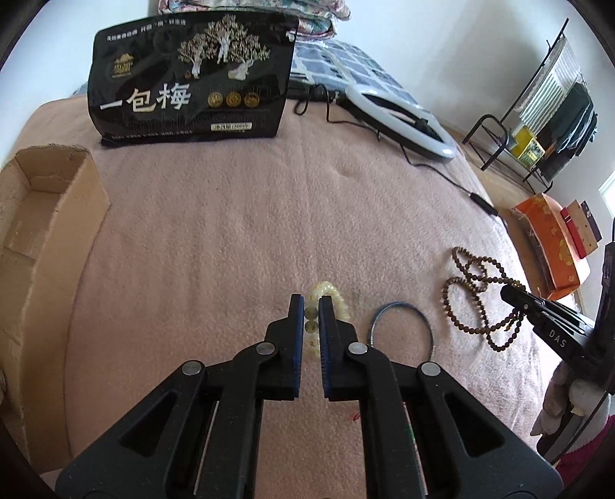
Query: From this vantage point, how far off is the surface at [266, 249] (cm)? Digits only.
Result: 18.8
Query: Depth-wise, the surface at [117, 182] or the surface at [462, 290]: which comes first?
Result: surface at [117, 182]
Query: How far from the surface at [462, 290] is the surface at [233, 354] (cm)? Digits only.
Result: 24.3
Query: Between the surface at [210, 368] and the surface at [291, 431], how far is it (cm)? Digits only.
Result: 9.9
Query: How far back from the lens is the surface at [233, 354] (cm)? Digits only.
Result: 13.9
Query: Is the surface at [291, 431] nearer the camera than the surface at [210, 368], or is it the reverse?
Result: surface at [210, 368]
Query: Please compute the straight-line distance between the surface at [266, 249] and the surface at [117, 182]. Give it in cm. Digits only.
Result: 17.3
